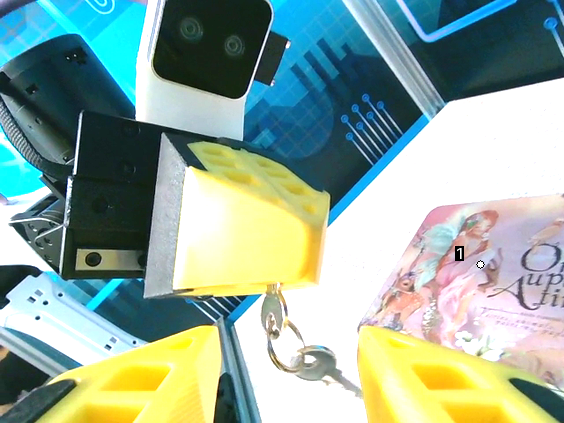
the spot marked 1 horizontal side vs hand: right
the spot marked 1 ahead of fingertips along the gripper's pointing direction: 17.6 cm
